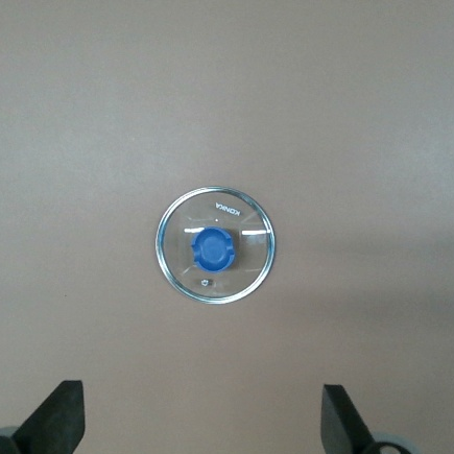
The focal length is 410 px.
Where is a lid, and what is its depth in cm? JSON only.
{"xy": [215, 245], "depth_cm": 53.7}
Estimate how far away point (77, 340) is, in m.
0.62
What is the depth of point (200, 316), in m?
0.61
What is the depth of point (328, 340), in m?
0.61
